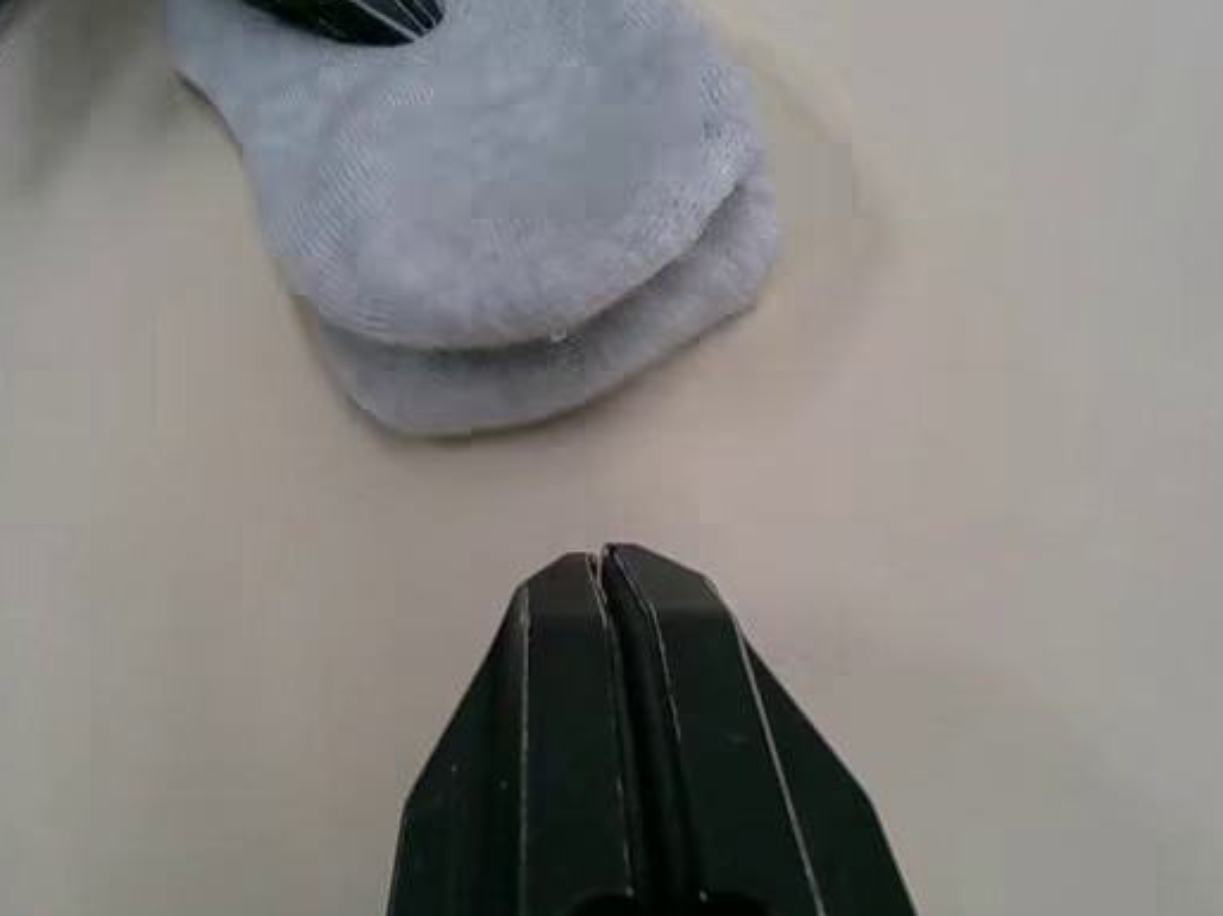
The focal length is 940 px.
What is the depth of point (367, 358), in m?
0.138
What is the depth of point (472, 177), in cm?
13.2
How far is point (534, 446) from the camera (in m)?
0.131
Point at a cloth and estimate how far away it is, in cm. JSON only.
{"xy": [517, 201], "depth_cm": 12.5}
